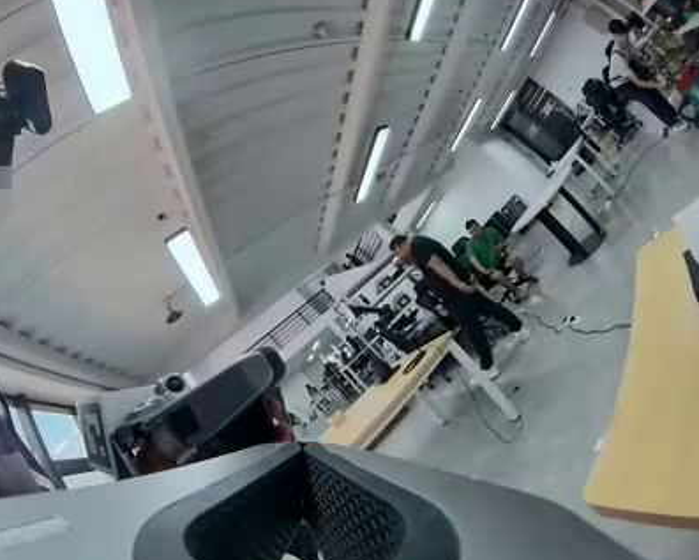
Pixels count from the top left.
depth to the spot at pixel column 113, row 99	0.8 m
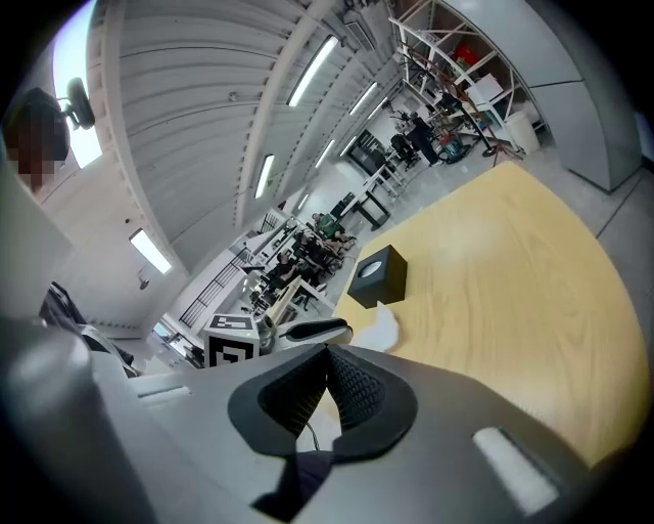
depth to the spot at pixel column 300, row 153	3.8 m
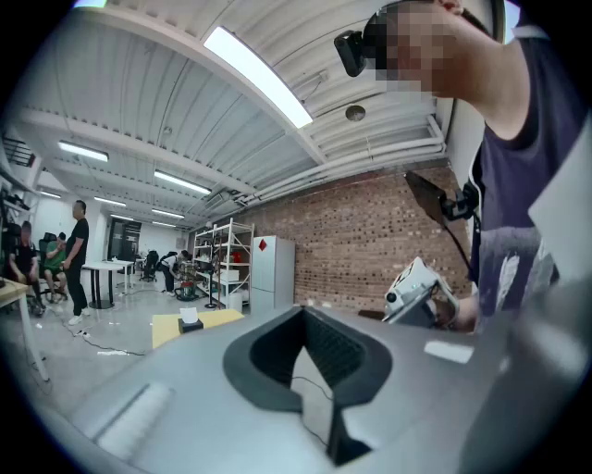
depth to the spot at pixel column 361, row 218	2.0 m
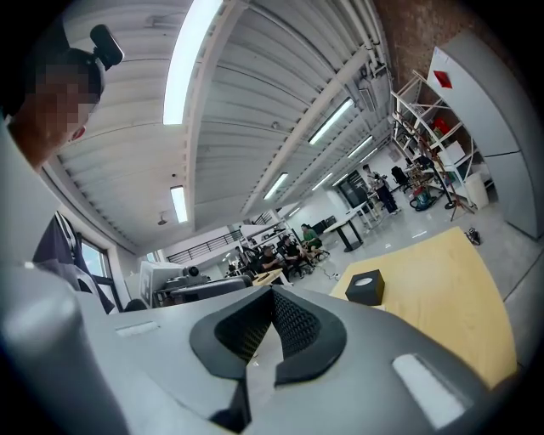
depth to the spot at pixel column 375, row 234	2.8 m
